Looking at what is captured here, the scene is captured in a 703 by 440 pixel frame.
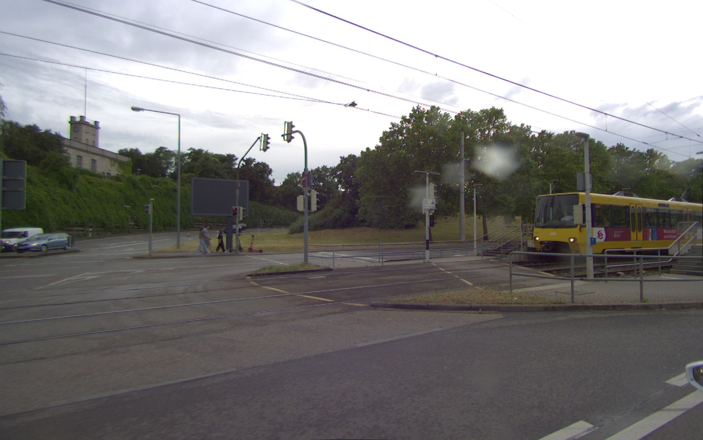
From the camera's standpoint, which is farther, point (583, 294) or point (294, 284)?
point (294, 284)

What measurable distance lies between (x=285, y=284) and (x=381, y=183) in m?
31.6

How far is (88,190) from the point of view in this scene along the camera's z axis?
169ft

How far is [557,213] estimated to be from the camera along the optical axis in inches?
763

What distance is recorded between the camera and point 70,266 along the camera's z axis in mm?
15295

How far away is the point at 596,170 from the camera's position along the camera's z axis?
163 ft

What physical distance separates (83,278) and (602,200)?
23.1m

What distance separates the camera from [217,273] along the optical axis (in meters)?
11.7

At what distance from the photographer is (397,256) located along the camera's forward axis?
61.8 ft

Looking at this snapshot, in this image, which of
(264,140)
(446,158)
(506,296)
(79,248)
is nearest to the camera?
(506,296)

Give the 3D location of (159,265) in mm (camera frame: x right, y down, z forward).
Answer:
(-8074, 1699, 14911)

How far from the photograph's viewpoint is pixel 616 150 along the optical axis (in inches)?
2568

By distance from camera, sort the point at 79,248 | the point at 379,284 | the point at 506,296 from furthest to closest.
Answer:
the point at 79,248, the point at 379,284, the point at 506,296

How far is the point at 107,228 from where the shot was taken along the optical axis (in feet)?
177

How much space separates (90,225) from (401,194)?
43.0m

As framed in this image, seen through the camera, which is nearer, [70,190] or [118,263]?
[118,263]

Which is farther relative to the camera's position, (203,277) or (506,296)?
(203,277)

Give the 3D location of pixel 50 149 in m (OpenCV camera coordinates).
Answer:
(-45.07, -10.50, 53.48)

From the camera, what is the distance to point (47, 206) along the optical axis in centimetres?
4149

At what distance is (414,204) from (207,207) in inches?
816

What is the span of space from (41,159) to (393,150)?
151 ft

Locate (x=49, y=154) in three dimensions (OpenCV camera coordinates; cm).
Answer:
(-3995, -857, 4726)

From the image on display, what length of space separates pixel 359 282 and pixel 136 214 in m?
64.2
